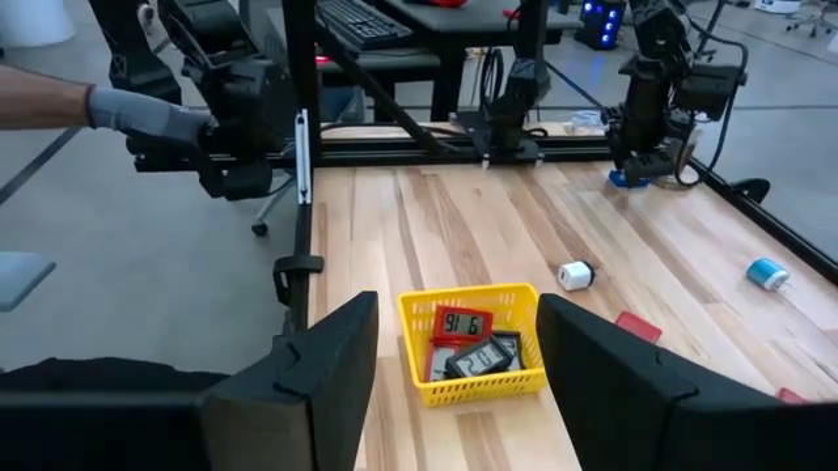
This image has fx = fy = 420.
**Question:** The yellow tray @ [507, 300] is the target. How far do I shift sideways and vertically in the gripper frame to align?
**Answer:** 8.6 centimeters to the right, 17.7 centimeters down

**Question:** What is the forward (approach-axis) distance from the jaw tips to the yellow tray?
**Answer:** around 32.7 centimeters

